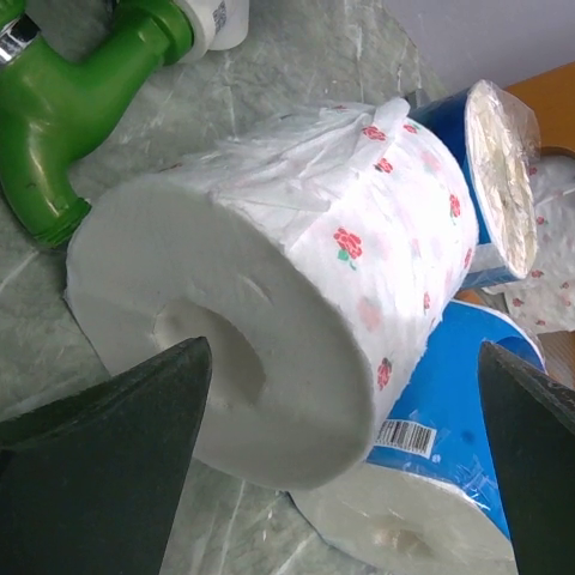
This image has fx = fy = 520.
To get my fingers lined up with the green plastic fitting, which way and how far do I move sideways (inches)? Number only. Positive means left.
3.5
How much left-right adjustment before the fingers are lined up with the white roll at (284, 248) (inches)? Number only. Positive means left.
0.5
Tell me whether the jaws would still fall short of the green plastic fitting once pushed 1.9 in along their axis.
yes
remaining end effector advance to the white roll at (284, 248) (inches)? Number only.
0.2
